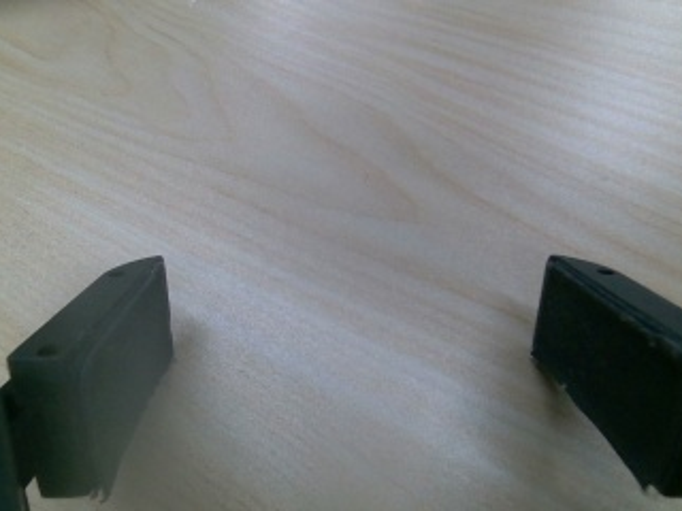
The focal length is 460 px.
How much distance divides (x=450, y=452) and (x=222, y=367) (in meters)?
0.05

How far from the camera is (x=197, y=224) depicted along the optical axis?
115 mm

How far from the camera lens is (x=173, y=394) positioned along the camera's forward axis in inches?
3.76

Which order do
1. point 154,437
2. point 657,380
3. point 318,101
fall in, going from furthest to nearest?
1. point 318,101
2. point 154,437
3. point 657,380

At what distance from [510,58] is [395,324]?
9.8 cm

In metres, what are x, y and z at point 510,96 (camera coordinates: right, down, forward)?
(0.050, -0.047, 0.141)

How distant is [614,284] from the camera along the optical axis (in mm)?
77

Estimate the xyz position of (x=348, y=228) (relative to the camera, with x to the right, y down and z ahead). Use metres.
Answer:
(0.002, -0.007, 0.117)

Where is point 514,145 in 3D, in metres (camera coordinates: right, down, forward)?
(0.048, -0.030, 0.131)

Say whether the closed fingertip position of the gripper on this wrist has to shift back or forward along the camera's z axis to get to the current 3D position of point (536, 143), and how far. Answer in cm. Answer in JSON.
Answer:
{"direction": "forward", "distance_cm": 2.0}

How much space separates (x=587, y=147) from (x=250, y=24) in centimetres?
11.1

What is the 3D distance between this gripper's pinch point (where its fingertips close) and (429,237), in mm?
23

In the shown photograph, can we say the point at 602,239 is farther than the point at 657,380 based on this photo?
Yes

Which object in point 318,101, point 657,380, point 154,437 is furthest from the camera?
point 318,101

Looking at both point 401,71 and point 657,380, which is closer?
point 657,380

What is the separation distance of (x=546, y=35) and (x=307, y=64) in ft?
0.26

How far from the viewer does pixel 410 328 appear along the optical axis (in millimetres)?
105

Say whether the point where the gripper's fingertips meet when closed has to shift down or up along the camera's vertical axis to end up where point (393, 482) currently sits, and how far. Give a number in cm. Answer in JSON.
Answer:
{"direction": "down", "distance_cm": 3.7}

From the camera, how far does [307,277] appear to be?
11.0 cm

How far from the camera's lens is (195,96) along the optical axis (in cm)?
13.6

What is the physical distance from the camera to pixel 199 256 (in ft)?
0.36

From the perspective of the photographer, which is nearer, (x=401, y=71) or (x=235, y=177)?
(x=235, y=177)

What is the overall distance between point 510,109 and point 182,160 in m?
0.10

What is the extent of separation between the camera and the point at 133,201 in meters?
0.12

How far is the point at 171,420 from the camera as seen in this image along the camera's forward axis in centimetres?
9.3

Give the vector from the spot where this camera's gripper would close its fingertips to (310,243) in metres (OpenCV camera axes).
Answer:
(-0.010, -0.009, 0.001)

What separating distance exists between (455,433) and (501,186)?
0.07 meters
